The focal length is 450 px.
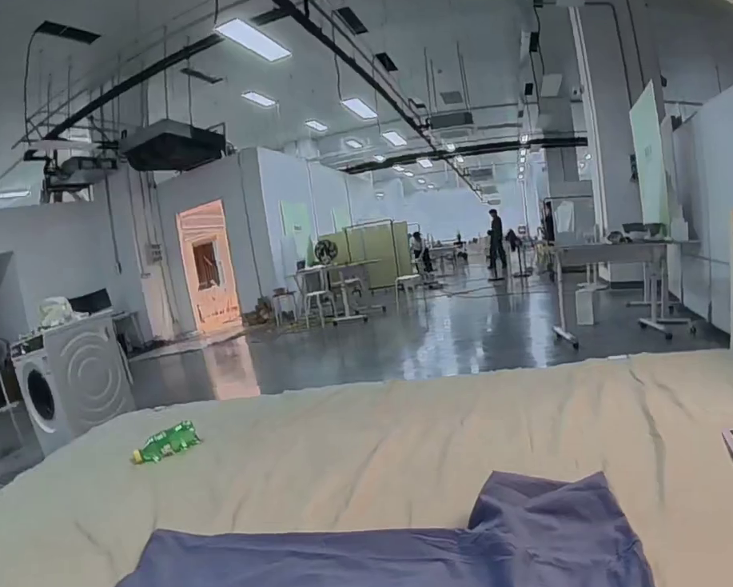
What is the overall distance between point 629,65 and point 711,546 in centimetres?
667.6

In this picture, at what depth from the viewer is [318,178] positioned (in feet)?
26.469

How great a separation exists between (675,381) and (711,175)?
2911 mm

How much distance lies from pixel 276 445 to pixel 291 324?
598.7 cm

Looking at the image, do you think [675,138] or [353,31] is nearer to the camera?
[675,138]

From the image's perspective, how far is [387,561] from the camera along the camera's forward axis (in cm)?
43.8

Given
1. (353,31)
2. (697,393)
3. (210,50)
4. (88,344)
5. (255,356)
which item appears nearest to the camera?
(697,393)

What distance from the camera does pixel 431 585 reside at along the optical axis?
1.255 ft

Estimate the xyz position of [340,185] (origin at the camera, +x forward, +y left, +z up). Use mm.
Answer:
(7997, 481, 1898)

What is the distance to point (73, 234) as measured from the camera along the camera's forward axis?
7035mm

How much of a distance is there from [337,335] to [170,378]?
78.52 inches

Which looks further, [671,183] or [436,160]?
[436,160]

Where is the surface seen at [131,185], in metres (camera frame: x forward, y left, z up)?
(7.505, 4.161, 2.098)

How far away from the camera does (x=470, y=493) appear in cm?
54.5

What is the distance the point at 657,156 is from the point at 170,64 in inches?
210.60

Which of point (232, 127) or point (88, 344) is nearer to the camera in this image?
point (88, 344)

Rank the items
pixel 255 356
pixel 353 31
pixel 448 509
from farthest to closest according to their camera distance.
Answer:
pixel 353 31 > pixel 255 356 > pixel 448 509

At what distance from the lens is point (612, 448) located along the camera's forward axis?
0.582 m

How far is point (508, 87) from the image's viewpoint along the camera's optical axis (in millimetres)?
7540

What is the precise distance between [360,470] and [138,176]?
8498mm

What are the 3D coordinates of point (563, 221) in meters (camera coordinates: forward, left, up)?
(6.852, -3.056, 1.284)

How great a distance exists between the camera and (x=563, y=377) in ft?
3.106

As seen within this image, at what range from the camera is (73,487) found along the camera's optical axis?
849 mm
